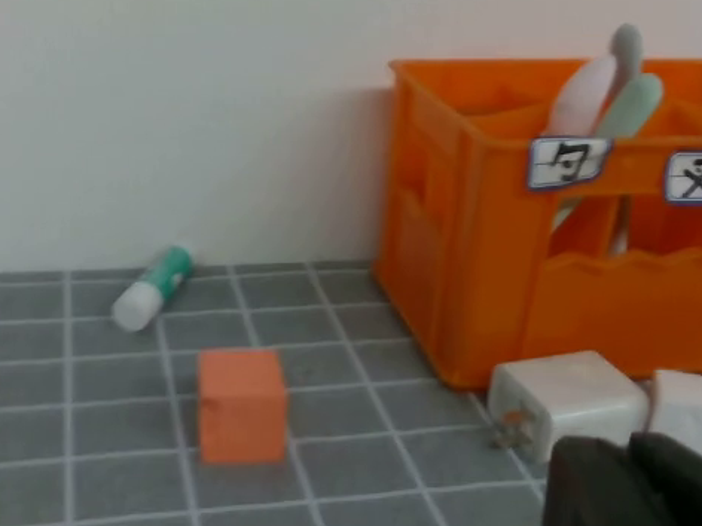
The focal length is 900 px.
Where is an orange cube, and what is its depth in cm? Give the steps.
Position in the image: (240, 381)
Endpoints: (243, 349), (243, 462)
Apparent size = 462 − 349 = 113 px
True size ≈ 5.1 cm
Depth = focal length × true size / apparent size = 900 × 5.1 / 113 = 40.6 cm
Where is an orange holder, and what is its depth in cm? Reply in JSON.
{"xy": [491, 289], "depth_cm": 43.9}
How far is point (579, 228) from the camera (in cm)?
44.2
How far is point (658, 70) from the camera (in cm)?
53.9
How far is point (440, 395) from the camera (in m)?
0.463
